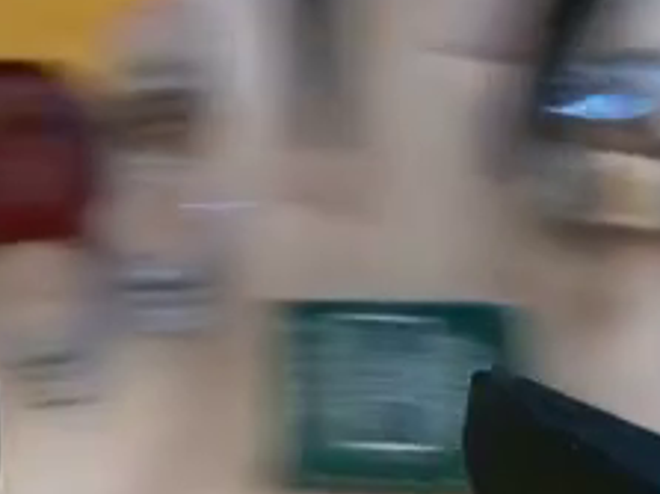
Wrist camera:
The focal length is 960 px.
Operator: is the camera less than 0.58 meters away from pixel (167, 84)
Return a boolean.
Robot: true
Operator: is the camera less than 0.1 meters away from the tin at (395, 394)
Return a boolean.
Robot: false
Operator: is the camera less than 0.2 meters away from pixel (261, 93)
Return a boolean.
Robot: false
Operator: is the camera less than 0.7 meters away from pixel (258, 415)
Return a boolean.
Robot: true
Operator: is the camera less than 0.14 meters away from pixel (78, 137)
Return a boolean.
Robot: false
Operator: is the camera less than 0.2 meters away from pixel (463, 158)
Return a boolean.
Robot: false
